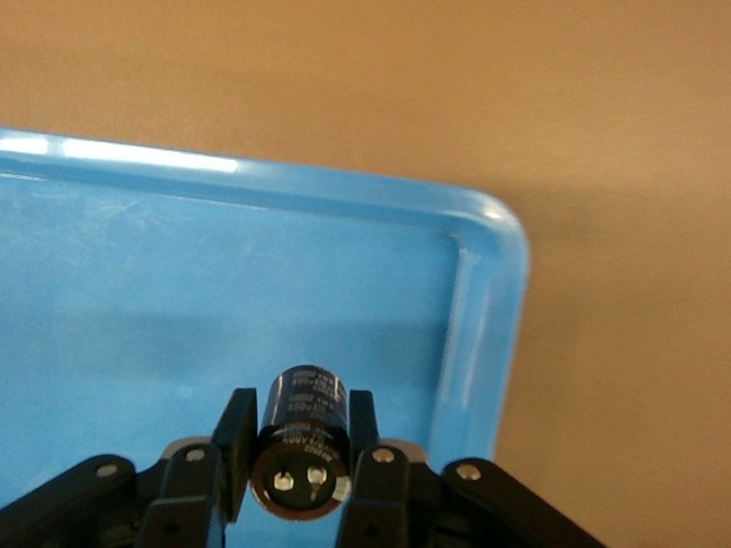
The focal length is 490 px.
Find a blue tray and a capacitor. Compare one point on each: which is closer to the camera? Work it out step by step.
Blue tray: pixel (114, 284), depth ≈ 26.3 cm
Capacitor: pixel (300, 481), depth ≈ 13.1 cm
Depths: 13.1 < 26.3
Closer to the camera: capacitor
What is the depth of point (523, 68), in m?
0.254
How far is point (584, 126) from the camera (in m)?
0.259
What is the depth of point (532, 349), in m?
0.277
